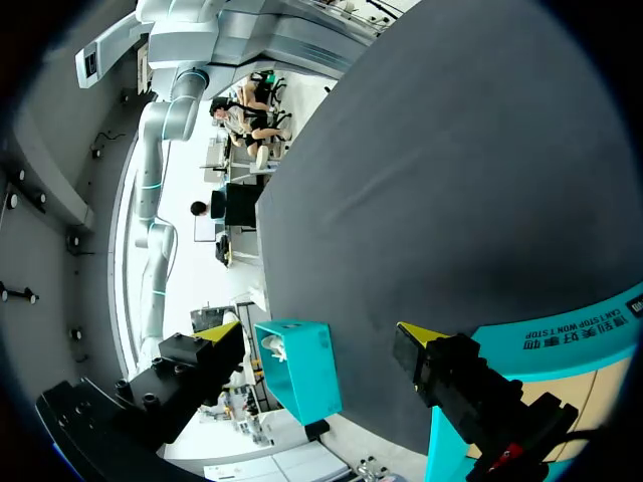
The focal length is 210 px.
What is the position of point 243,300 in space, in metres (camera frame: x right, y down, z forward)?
(-1.175, 0.846, 3.072)

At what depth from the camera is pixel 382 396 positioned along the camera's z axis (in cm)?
38.3

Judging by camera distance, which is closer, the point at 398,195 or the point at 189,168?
the point at 398,195

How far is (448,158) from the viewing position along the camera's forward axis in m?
0.263

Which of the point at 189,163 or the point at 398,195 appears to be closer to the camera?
the point at 398,195

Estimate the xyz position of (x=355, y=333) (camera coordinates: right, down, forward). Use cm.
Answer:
(8.5, 21.0, 47.3)

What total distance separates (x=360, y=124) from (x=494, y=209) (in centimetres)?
35.0

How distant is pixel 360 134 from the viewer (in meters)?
0.431

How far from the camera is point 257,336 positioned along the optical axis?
0.798 meters

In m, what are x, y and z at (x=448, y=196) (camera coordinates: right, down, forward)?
(0.195, -0.075, 0.272)

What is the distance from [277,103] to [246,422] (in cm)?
541.7

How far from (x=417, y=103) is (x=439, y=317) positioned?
373 mm

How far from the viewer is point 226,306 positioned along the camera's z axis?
2.583 meters

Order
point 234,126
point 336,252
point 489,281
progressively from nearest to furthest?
point 489,281
point 336,252
point 234,126

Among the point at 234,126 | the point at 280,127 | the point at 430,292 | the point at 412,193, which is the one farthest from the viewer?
the point at 280,127

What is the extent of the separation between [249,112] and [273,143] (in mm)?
669

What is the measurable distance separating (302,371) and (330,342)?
0.374ft

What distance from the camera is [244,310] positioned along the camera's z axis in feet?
10.027

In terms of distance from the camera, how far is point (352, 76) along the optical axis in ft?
1.409

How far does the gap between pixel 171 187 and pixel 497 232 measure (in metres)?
3.955

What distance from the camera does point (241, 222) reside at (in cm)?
217.4

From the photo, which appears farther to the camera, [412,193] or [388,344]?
[388,344]

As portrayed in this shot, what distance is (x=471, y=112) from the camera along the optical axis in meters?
0.209
